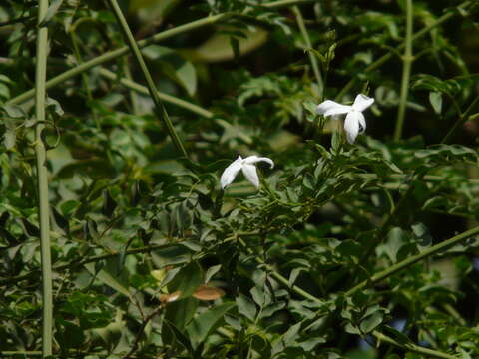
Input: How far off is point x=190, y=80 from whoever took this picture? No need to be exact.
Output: 1309 millimeters
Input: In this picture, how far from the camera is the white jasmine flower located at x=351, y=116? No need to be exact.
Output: 818 millimeters
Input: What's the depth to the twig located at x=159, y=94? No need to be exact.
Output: 1198 millimeters
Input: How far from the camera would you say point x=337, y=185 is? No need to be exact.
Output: 844 millimeters
